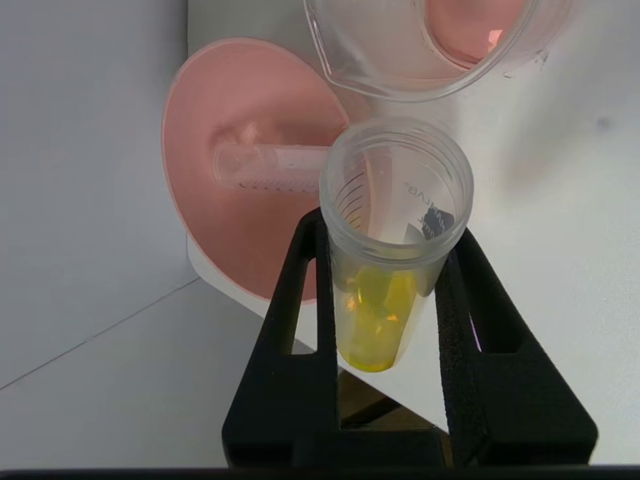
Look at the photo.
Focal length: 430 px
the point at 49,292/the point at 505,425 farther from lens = The point at 49,292
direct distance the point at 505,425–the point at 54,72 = 11.9in
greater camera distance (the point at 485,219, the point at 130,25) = The point at 130,25
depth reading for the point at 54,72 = 10.4in
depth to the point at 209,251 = 11.4in
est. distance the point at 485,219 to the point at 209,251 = 7.0in
